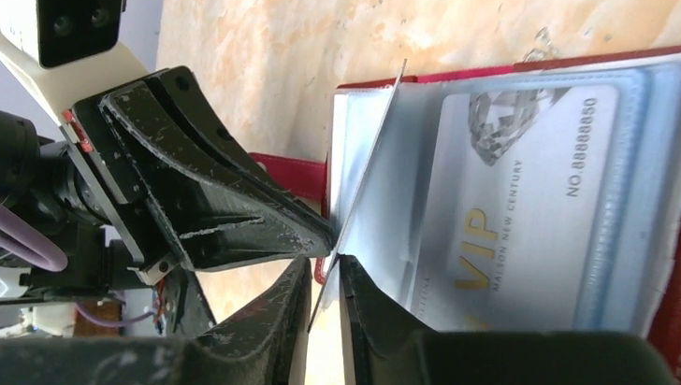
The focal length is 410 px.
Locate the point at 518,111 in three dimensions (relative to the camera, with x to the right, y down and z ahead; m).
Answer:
(0.052, -0.024, 0.120)

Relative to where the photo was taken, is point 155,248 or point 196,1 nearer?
point 155,248

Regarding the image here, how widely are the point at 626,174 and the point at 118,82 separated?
21.5 centimetres

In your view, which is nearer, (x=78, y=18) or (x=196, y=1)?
(x=78, y=18)

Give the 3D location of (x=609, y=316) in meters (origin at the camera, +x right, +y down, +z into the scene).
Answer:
(0.065, 0.030, 0.097)

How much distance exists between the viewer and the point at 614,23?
0.356 feet

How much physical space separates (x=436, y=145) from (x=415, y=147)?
0.044 ft

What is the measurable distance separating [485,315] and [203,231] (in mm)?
143

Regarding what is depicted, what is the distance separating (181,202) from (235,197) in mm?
36

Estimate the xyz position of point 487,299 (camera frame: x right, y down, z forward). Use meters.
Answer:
(0.045, 0.033, 0.123)

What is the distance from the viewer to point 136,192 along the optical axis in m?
0.195

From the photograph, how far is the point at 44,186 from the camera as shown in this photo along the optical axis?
0.765ft

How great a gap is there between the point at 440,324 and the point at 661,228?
73 mm

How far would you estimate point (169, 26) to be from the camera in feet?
1.894

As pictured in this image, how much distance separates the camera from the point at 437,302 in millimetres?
143

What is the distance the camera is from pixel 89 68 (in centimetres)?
19.4

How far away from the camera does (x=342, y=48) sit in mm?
213

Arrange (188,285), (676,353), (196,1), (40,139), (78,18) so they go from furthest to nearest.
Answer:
(196,1) → (188,285) → (40,139) → (78,18) → (676,353)

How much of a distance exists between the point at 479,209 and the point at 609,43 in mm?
57

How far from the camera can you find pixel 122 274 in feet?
1.517

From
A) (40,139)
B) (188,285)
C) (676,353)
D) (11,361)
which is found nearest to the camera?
(11,361)

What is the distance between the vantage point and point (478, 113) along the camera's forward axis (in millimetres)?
133

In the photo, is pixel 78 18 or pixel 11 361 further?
pixel 78 18
